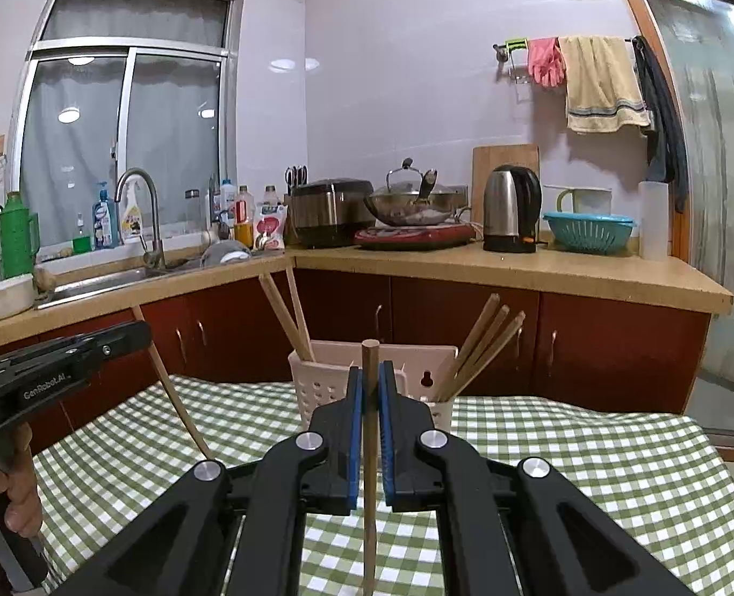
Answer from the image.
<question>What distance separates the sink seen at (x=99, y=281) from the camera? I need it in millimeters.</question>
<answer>around 876 millimeters</answer>
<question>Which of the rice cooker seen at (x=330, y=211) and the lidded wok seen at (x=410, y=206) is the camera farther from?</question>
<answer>the rice cooker</answer>
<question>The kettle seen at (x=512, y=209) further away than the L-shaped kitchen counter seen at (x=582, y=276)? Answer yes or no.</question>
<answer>yes</answer>
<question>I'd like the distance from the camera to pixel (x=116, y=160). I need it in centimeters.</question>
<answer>around 101.8 centimeters</answer>
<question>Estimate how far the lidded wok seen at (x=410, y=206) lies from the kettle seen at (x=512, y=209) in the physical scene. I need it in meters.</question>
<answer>around 0.295 meters</answer>
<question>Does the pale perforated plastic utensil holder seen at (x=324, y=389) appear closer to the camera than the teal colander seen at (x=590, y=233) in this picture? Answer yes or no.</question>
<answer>yes</answer>
